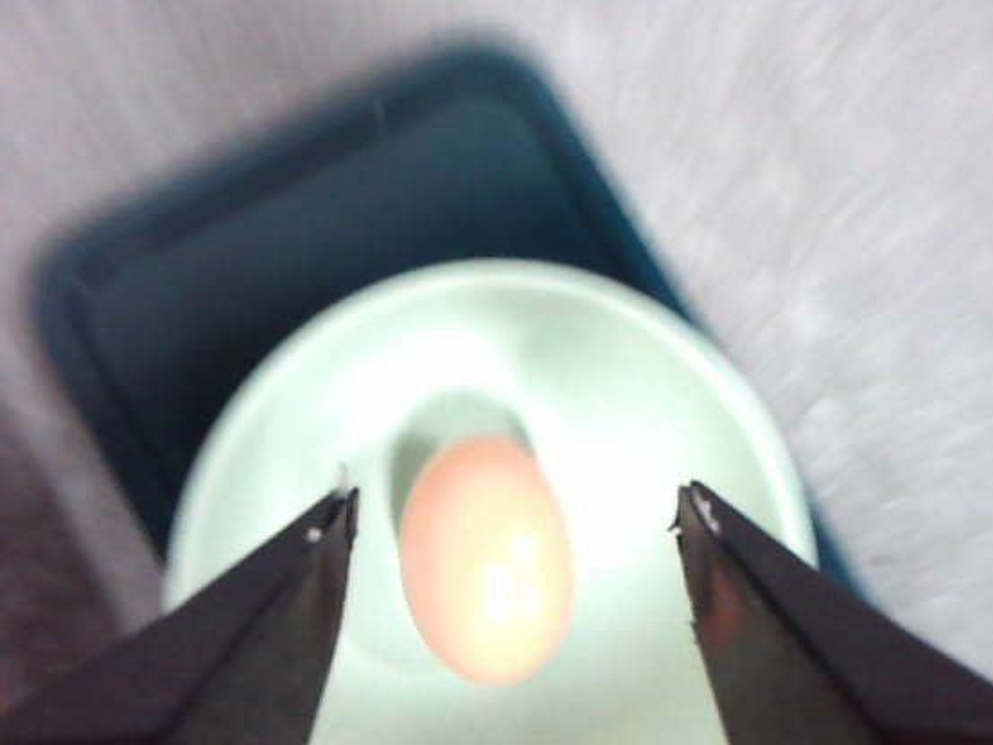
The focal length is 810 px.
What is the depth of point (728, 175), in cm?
27.3
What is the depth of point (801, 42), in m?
0.286
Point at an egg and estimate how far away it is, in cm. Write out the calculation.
Position in the image: (485, 548)
Edges: (477, 436), (494, 683)
Size in pixels = √((494 − 477)² + (683 − 436)²) = 248 px
Actual size ≈ 6.2 cm
Depth = focal length × actual size ÷ size in pixels = 810 × 6.2 ÷ 248 = 20.2 cm
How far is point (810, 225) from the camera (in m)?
0.273
